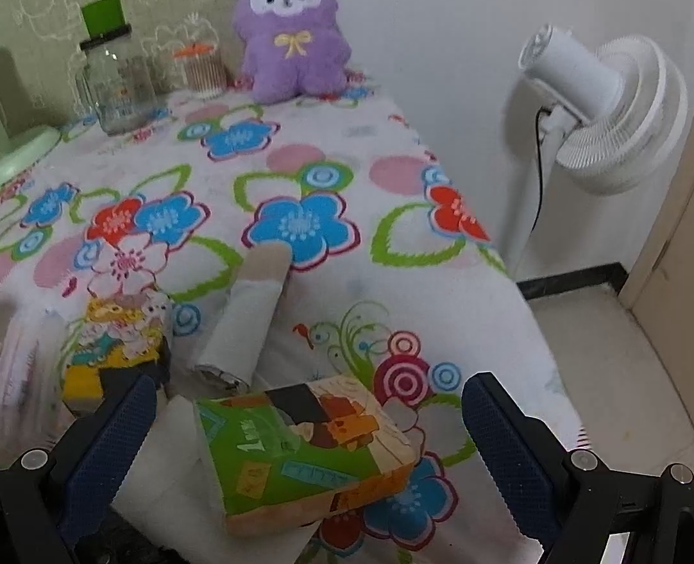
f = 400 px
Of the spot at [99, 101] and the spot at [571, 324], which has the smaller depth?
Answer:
the spot at [99, 101]
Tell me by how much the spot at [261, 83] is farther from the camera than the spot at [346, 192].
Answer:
127 mm
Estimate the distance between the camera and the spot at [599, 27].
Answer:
535 mm
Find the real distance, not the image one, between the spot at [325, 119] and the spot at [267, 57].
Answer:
116 mm
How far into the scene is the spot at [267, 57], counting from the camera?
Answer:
408 mm
